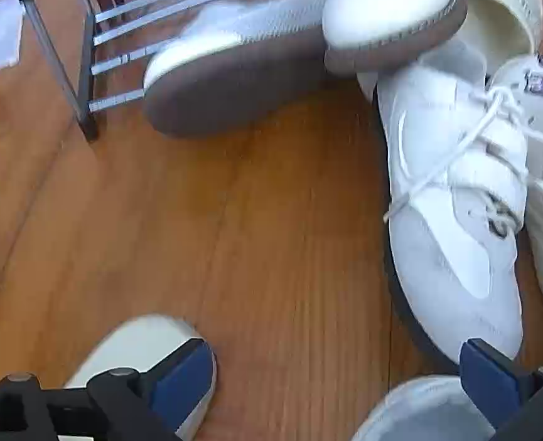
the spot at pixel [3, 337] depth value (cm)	34.2
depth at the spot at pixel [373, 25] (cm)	28.2
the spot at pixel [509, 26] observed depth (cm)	38.5
